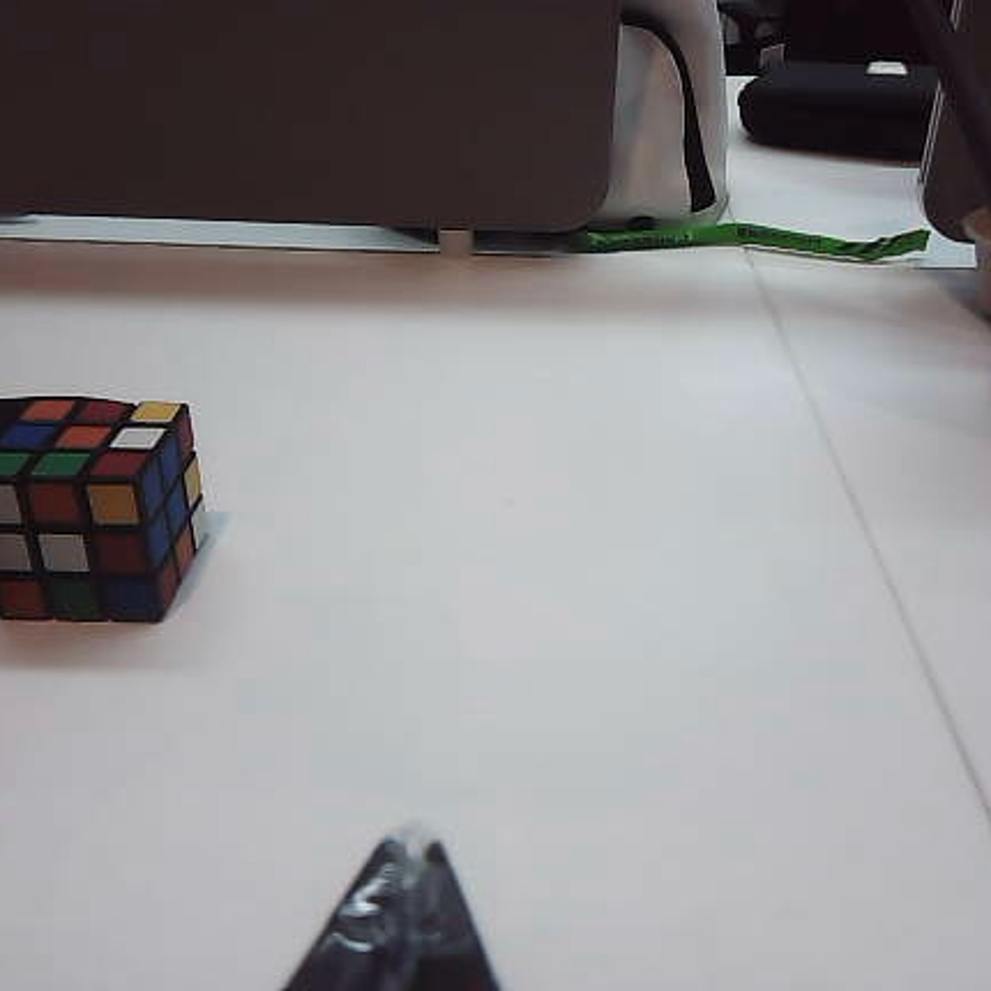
1. Please report the distance between the lens and the cube seen at <88, 510>. (Unit: cm)
34.6
2. lateral delta fingertips to the cube seen at <88, 510>
(Unit: cm)
left: 13.4
